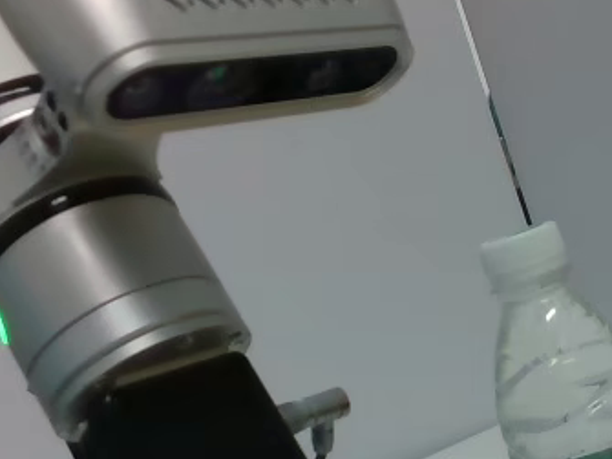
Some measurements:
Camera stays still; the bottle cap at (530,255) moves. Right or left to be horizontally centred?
left

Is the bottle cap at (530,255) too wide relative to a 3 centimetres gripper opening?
no

